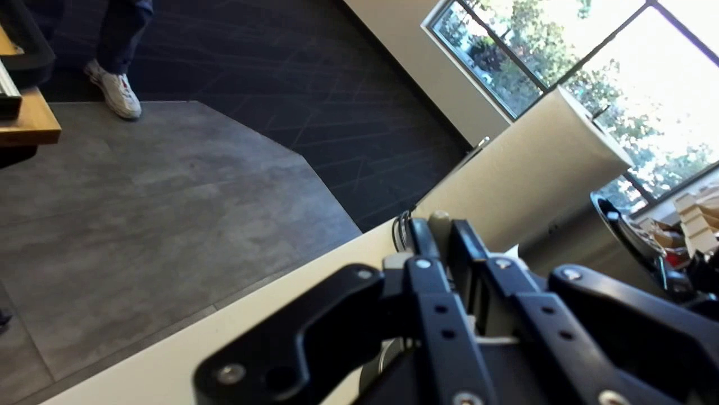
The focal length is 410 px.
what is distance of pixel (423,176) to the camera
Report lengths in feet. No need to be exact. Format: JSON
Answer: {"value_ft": 10}
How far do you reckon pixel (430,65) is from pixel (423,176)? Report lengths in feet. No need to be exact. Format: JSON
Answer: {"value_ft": 4}
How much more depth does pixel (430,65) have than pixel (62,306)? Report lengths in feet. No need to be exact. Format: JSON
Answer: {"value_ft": 8}
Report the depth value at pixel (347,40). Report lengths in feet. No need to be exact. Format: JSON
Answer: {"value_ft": 12}
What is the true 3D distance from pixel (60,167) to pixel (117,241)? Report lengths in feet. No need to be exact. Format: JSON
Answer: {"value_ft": 1}
